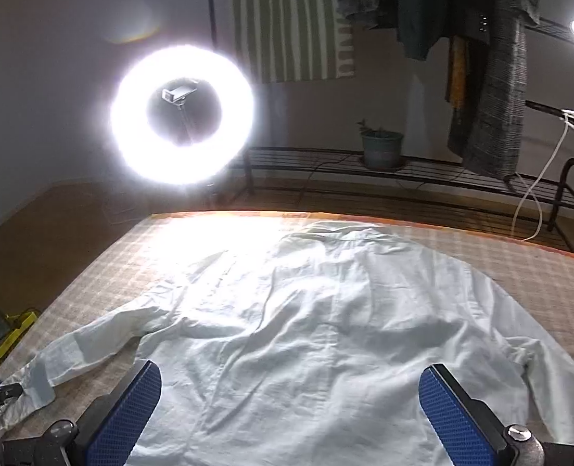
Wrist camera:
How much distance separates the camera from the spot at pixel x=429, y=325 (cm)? Around 34 centimeters.
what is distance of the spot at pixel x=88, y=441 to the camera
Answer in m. About 0.06 meters from the camera.
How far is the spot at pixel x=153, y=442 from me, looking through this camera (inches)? It's 10 inches away.
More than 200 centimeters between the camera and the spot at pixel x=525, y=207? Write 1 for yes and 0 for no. 0
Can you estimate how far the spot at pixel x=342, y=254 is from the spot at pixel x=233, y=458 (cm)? Somewhere around 33 centimeters.
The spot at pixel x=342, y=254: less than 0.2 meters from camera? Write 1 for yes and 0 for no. 0
